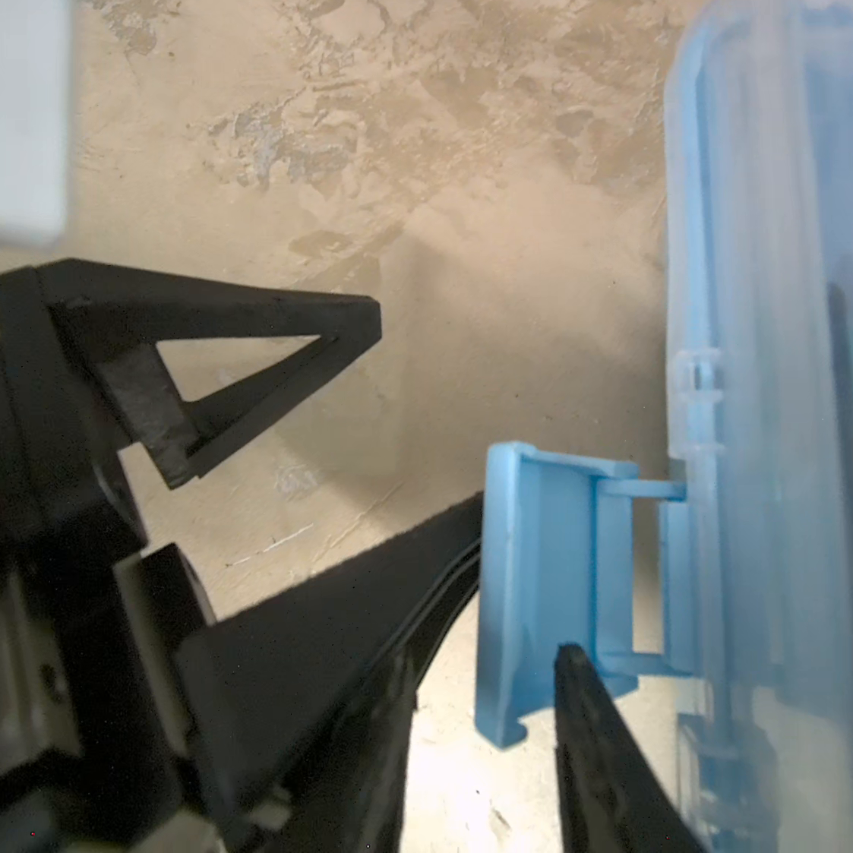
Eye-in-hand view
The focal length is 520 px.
In the left-right direction, the blue latch located at (550, 516) is displaced from the claw by 1.5 cm to the right.
To be level with the blue latch located at (550, 516), the gripper must still advance 2.0 cm.
